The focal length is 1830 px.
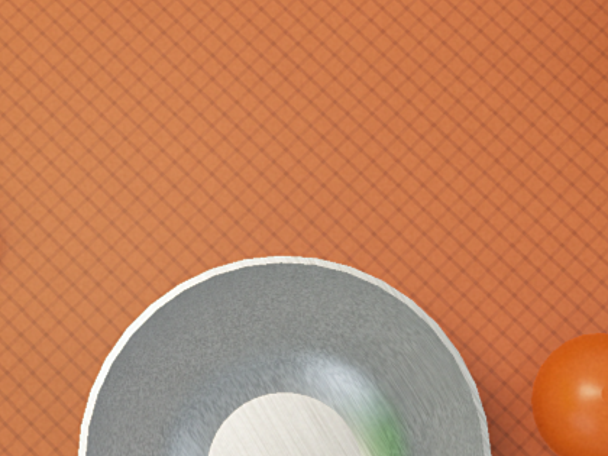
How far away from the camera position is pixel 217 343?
2.894 feet

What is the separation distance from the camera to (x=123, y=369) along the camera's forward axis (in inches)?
33.40

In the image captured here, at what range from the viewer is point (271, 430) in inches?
35.09

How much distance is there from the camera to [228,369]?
0.89 metres

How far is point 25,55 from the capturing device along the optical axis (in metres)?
0.93

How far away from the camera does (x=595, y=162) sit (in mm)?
925

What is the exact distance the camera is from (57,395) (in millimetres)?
898

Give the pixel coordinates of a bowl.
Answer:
(284,440)
